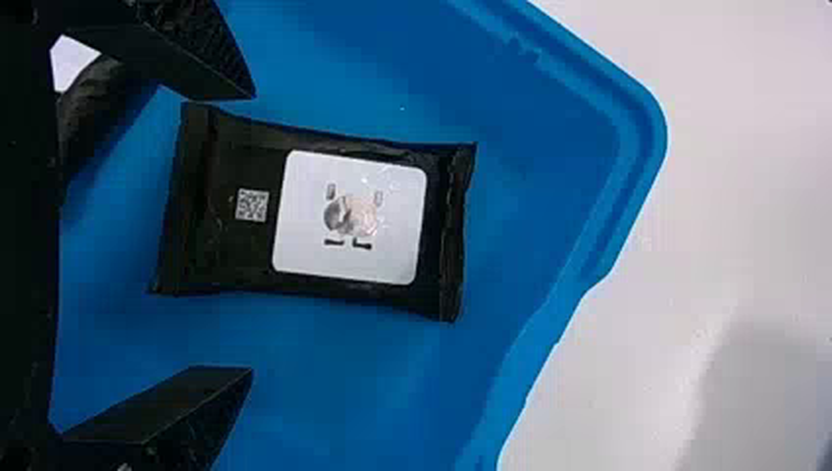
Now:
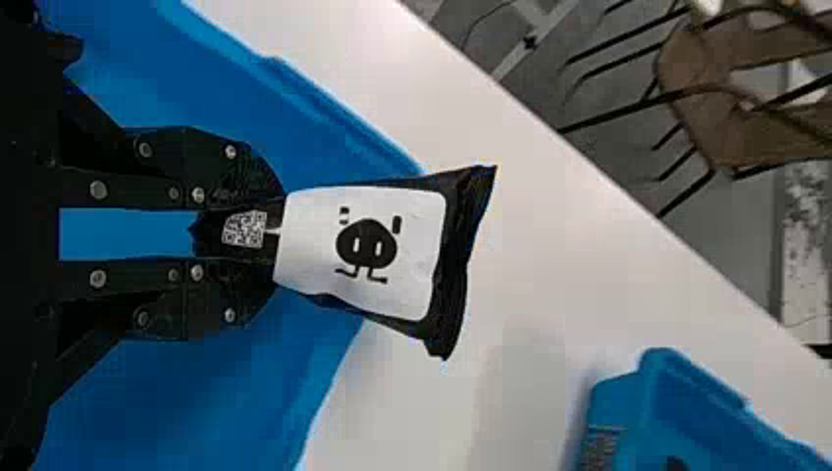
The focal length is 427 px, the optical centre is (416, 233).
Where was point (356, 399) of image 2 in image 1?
[537, 391]
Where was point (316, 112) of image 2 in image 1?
[502, 26]
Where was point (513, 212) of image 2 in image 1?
[762, 147]
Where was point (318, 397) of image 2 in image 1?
[508, 421]
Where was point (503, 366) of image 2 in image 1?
[731, 360]
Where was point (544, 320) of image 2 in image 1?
[799, 302]
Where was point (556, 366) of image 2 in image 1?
[812, 365]
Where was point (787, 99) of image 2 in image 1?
out of view
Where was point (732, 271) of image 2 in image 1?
out of view
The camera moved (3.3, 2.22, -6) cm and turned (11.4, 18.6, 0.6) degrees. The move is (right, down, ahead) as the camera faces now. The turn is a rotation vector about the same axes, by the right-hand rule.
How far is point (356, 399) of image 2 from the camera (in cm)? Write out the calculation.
In image 1: (537, 391)
Lens distortion: small
With the camera's turn undone = (537, 391) rotated by (-11.4, -18.6, -0.6) degrees = (402, 488)
Disparity in y = 488 − 399 = 89 px
Pixels from centre = 488 − 233 = 255 px
Depth = (focal length × move down − pixels from centre × move ahead) / disparity = (427 × 2.22 − 255 × (-6)) / 89 = (947.94 − (-1530)) / 89 = 2477.94 / 89 = 27.8 cm
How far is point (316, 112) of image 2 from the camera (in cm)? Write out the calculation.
In image 1: (502, 26)
Lens distortion: small
With the camera's turn undone = (502, 26) rotated by (-11.4, -18.6, -0.6) degrees = (359, 125)
Disparity in x = 359 − 316 = 43 px
Pixels from centre = 359 − 416 = -57 px
Depth = (focal length × move right − pixels from centre × move ahead) / disparity = (427 × 3.3 − (-57) × (-6)) / 43 = (1409.1 − 342) / 43 = 1067.1 / 43 = 24.8 cm
